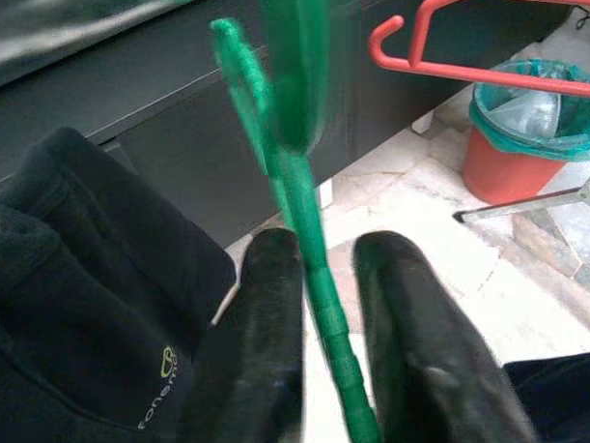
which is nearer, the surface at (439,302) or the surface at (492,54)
the surface at (439,302)
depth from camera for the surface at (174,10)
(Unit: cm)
54.1 cm
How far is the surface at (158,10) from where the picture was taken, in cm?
50.8 cm
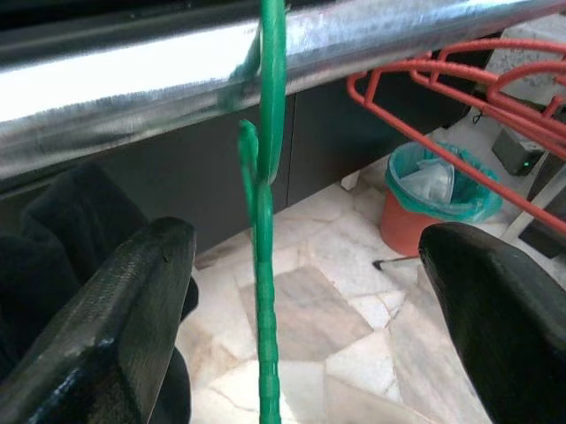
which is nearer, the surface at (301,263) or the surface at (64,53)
the surface at (64,53)
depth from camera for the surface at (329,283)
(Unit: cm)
96.3 cm
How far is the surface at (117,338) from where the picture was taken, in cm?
5.6 cm
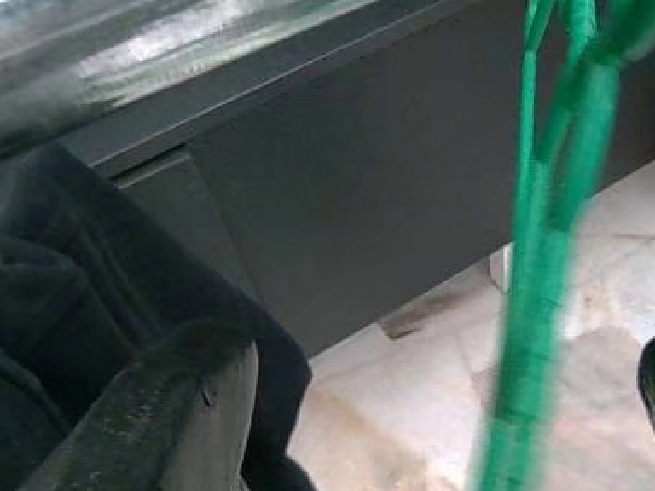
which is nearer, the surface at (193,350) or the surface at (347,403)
the surface at (193,350)
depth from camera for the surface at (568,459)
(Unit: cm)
80.5 cm
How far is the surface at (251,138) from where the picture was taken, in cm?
49.1 cm
